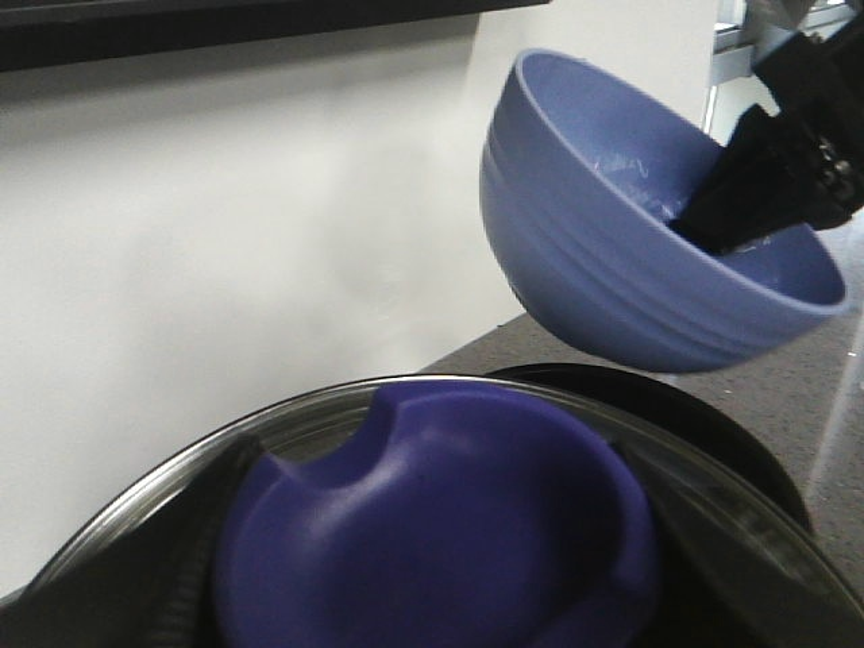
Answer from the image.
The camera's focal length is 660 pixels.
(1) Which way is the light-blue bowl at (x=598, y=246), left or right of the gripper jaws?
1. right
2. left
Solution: 1
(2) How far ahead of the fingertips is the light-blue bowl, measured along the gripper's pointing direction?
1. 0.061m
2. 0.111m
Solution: 2
